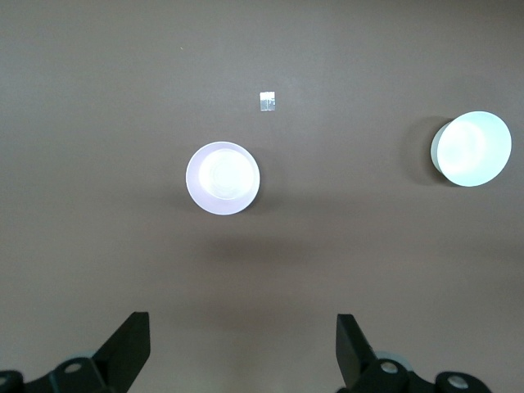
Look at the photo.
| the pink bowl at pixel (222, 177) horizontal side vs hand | Left. |
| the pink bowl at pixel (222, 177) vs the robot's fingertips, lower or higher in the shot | Higher. |
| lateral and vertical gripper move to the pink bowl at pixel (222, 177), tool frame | Left 0.062 m and up 0.068 m. |
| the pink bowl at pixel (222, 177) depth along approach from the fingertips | 0.385 m. |
